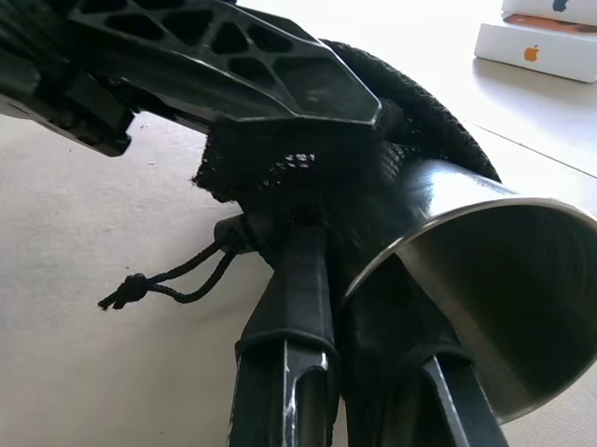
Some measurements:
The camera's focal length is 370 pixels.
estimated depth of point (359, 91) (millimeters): 75
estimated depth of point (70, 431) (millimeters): 118
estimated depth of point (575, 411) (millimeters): 101
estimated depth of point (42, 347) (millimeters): 142
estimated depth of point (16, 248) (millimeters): 186
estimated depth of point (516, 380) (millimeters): 96
